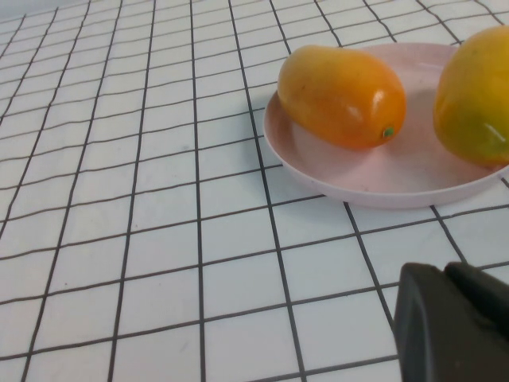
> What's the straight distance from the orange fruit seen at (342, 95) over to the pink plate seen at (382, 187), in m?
I'd say 0.062 metres.
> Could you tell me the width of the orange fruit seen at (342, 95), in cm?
roughly 6.2 centimetres
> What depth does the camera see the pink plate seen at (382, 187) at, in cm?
Close to 30.1 centimetres.
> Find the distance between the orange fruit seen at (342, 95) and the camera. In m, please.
Somewhere near 0.297 metres.
